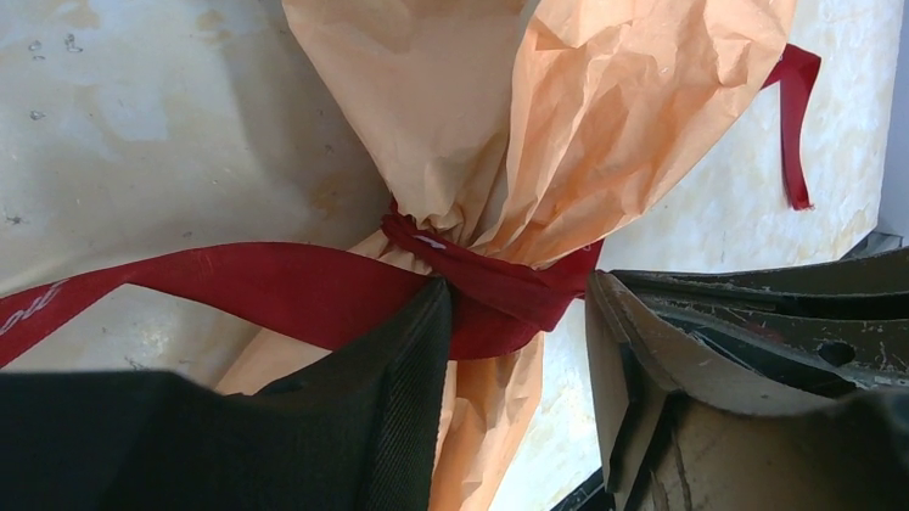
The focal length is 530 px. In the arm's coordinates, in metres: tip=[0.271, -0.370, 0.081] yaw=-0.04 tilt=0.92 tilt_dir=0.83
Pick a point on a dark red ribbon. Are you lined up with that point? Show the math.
Dark red ribbon: pixel (488, 280)
Spot straight below the gripper: (524, 287)
Error right in the image ≈ -0.009 m
Error up in the image ≈ 0.003 m
Image right, in the arm's axes = (cos(yaw), sin(yaw)) = (cos(-0.04), sin(-0.04)) = (0.999, -0.040)
Image up, in the arm's axes = (-sin(yaw), cos(yaw)) = (0.040, 0.999)
Move = error right × image right + error up × image up = -0.009 × (0.999, -0.040) + 0.003 × (0.040, 0.999) = (-0.009, 0.003) m
New position = tip + move = (0.271, -0.370) + (-0.009, 0.003) = (0.262, -0.367) m
Length of the move = √((-0.009)² + 0.003²) = 0.009 m
Lined up (within 0.02 m)? 0.009 < 0.02, so yes
